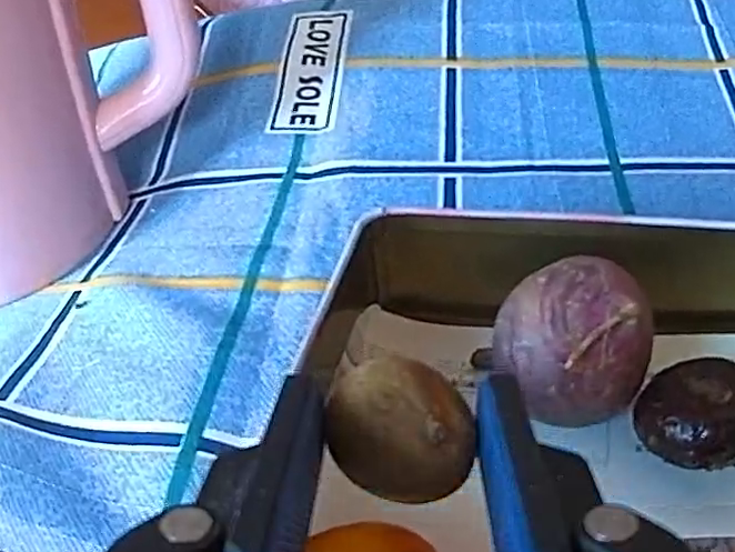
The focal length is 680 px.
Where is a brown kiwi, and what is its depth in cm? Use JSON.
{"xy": [402, 434], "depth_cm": 11.0}
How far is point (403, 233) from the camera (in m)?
0.221
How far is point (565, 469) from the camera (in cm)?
9.2
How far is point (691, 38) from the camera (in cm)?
35.9
